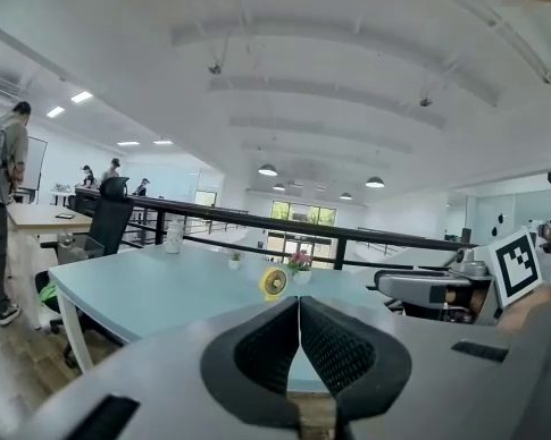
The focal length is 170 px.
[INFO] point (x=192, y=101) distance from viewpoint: 2.80 m
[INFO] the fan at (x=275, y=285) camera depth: 0.45 m
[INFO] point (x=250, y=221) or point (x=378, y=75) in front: point (x=250, y=221)
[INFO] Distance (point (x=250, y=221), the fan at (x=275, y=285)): 0.73 m
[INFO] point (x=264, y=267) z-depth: 0.91 m
